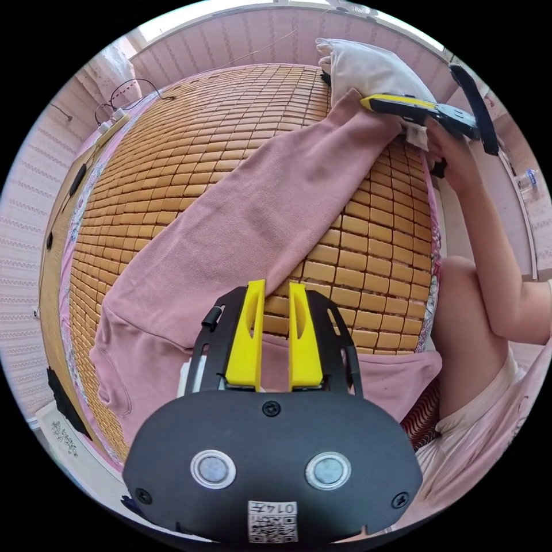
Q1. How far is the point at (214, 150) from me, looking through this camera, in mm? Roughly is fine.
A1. About 254 mm.

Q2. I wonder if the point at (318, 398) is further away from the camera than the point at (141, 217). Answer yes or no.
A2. No.

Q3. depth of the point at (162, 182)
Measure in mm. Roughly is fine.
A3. About 257 mm.

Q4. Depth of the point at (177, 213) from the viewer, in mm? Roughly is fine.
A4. About 249 mm.

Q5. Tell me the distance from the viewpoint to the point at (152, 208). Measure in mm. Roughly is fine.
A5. About 256 mm.

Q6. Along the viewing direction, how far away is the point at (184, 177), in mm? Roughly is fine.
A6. About 253 mm.

